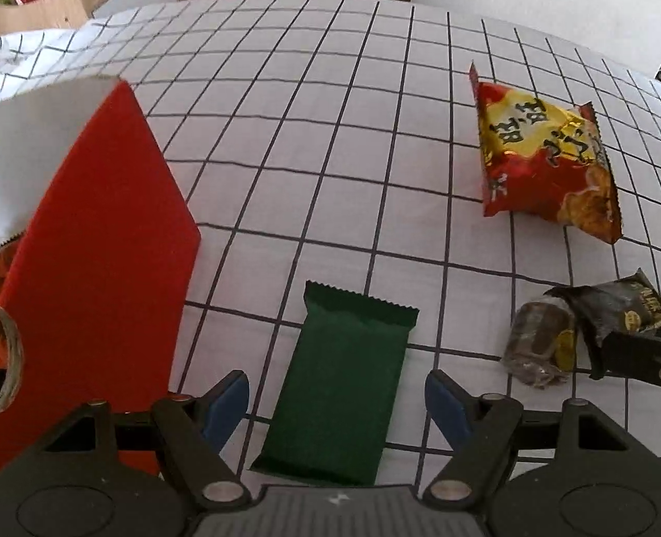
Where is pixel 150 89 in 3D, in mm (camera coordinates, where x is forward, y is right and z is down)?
(285, -156, -156)

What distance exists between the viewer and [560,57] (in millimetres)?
309

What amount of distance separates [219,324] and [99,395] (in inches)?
3.05

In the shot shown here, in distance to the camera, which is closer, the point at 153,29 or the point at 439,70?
the point at 439,70

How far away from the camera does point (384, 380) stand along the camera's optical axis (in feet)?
0.531

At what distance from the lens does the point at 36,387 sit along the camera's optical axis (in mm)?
81

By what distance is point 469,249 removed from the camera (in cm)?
20.0

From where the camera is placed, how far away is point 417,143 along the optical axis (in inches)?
9.39

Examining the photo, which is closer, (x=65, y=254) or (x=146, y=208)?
(x=65, y=254)

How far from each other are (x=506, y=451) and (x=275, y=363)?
121 mm

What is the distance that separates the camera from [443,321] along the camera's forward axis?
0.181m

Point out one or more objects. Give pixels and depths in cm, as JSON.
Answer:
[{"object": "checked tablecloth", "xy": [341, 147], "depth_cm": 23.8}]

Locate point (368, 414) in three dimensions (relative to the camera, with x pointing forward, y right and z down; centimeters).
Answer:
(15.5, 1.6, 6.1)

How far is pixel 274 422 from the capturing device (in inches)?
5.95

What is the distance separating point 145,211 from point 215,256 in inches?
2.43

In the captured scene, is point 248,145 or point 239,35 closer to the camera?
point 248,145

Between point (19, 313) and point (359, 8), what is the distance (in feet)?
1.328

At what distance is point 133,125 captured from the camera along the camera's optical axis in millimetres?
125
